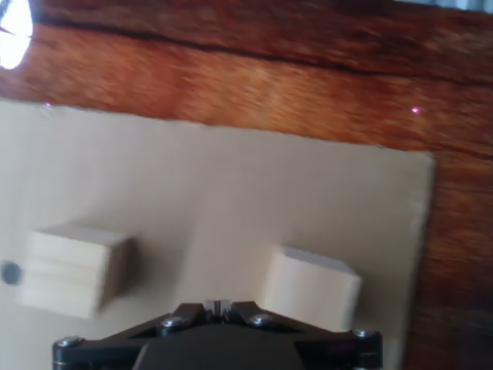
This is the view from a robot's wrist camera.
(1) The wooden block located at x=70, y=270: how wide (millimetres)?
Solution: 79
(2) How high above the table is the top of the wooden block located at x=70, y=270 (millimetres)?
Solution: 69
